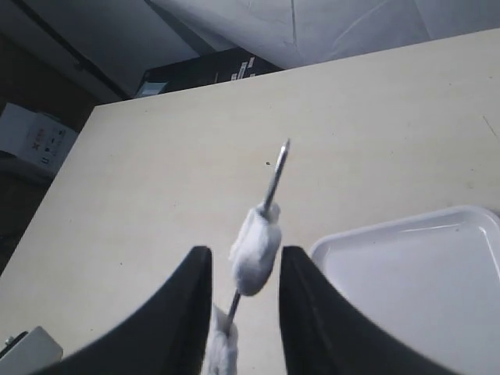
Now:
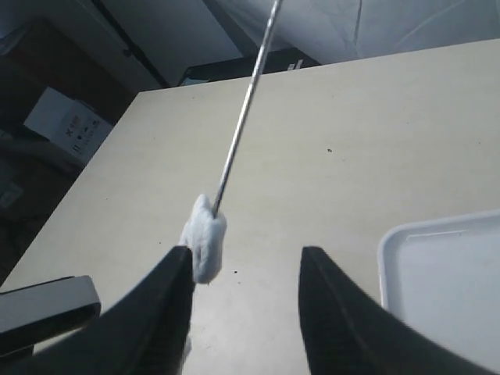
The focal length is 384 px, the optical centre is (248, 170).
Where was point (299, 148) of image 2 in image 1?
[242, 161]
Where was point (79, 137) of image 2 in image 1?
[46, 149]
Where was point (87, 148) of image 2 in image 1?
[57, 160]
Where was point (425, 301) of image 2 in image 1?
hidden
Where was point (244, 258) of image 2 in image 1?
hidden
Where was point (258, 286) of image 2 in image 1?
hidden
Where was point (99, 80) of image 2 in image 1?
[61, 88]
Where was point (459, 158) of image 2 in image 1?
[376, 167]
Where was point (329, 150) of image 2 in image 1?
[267, 163]
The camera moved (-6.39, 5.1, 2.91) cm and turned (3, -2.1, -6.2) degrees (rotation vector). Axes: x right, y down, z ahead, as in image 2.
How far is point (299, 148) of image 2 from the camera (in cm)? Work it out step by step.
Match in image 1: (242, 161)
Lens distortion: small
Corrected for the turn = (242, 161) rotated by (-3, 2.1, 6.2) degrees = (256, 181)
Disparity in x = 256 - 299 = -43 px
Pixels from centre = 256 - 248 = 8 px
Depth = (focal length * move right - pixels from centre * move ahead) / disparity = (384 * (-6.39) - 8 * 2.91) / (-43) = (-2453.76 - 23.28) / (-43) = -2477.04 / (-43) = 57.6 cm
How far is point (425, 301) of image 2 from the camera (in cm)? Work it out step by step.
Match in image 1: hidden, so can't triangulate
Depth ~ 35.9 cm
